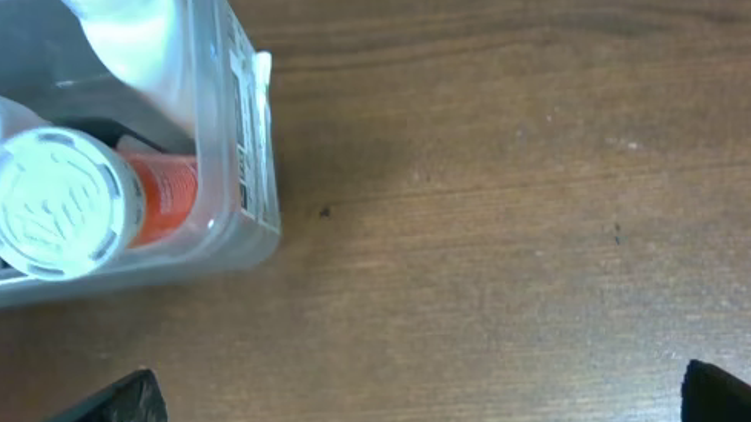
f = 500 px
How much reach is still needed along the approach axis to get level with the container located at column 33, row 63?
Around 18.9 centimeters to go.
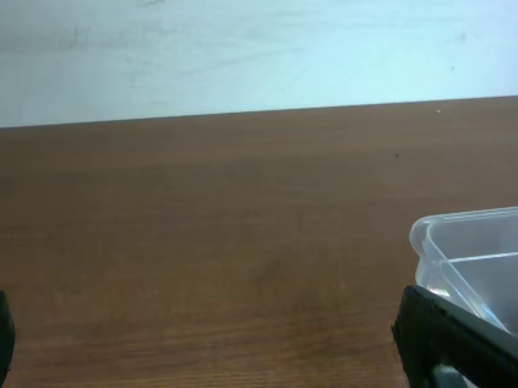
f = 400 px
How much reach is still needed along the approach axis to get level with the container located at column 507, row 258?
Around 13.5 centimeters to go.
